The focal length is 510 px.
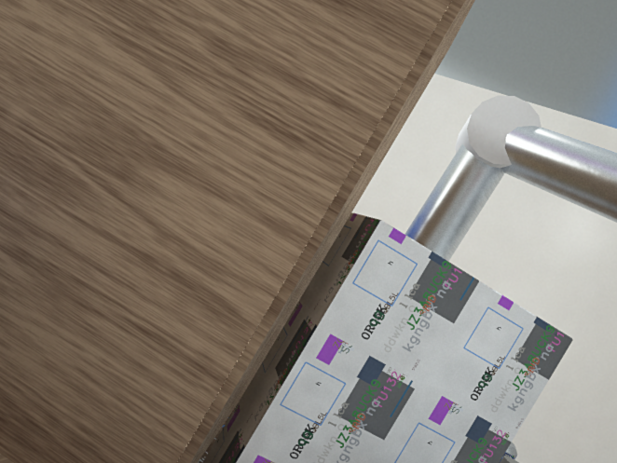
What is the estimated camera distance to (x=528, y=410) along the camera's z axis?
1.118ft

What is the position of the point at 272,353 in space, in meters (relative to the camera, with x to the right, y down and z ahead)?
(-0.025, 0.085, 0.359)

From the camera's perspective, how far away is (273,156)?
0.27 meters

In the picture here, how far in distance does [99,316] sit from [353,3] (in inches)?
8.41

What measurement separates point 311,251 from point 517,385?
175 mm

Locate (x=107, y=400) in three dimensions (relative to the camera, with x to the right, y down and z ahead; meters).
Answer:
(-0.107, 0.089, 0.269)

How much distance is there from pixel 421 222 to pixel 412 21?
0.40 meters

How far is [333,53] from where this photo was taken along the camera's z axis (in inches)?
10.61

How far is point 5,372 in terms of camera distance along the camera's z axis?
10.76 inches

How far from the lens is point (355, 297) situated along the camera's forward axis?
31.0 centimetres

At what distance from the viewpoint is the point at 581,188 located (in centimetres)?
54.6

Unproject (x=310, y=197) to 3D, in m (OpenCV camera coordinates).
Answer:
(0.001, -0.018, 0.267)

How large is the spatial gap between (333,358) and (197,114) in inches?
6.41

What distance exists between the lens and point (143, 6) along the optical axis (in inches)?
10.90

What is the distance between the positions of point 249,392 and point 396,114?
0.704 feet

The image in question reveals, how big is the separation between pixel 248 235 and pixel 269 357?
0.13 m

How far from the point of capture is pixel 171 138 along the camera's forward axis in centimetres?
27.3

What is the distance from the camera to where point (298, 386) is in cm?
30.9
